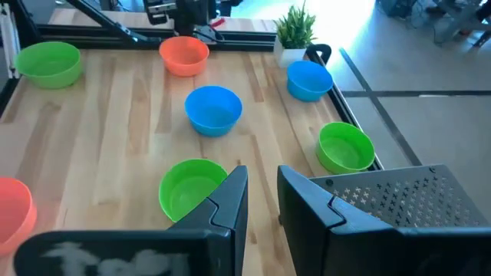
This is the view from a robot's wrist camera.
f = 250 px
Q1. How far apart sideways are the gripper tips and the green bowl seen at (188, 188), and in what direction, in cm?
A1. Left 11.2 centimeters

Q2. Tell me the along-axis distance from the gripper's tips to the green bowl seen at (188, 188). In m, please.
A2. 0.290 meters

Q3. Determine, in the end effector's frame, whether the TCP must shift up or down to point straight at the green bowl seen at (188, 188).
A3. Down

